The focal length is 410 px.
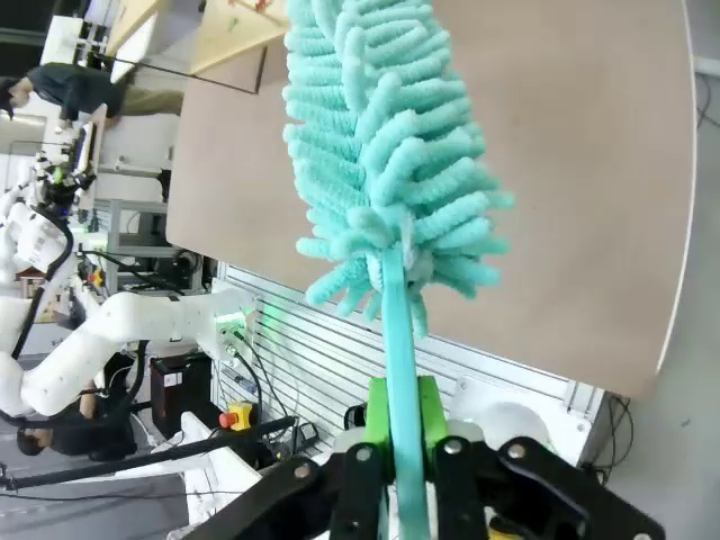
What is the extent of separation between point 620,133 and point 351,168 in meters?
0.383

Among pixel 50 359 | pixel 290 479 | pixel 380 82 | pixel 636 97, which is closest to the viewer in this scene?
pixel 290 479

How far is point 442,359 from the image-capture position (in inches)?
26.38

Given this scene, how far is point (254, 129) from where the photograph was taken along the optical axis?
78.5 centimetres

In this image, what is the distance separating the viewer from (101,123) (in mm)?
1767

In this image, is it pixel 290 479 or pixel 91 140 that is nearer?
pixel 290 479

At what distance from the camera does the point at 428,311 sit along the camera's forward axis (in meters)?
0.546

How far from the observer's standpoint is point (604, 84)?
1.195 feet

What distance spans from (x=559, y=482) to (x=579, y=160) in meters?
0.421

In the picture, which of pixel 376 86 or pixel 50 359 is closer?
pixel 376 86

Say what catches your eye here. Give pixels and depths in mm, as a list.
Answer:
- teal duster (383, 145): 139 mm

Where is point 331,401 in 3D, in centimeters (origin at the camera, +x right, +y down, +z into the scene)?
(-4.5, 25.9, 86.7)

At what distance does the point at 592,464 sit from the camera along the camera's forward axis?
110.3cm

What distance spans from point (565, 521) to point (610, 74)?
474mm

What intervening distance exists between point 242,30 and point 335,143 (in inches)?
21.32

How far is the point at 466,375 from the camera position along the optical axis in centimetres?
64.2

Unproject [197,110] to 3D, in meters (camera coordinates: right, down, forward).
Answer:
(-0.405, -0.449, 0.957)

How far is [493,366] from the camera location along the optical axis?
1.981 ft
